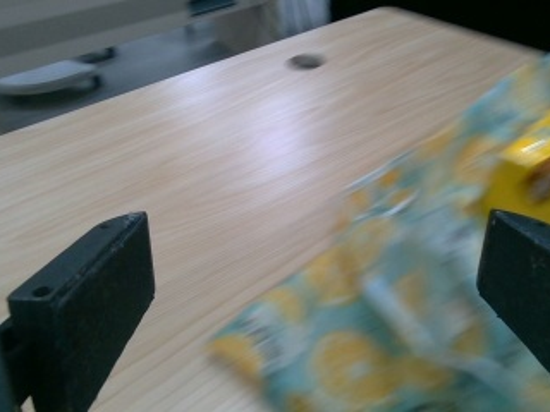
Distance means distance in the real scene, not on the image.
The spot at pixel (523, 174) and the spot at pixel (298, 148) sit about 217 mm from each other.
The spot at pixel (143, 388) and the spot at pixel (238, 66) sit about 424 mm from each other.
The spot at pixel (299, 205) and the spot at pixel (483, 26) sit about 787 mm from each other.
The depth at the spot at pixel (298, 148) is 374 mm.
Depth-wise, of the spot at pixel (238, 66) and the spot at pixel (523, 174), the nearer is the spot at pixel (523, 174).
Measured from the camera, the spot at pixel (299, 205) is 317 mm away.
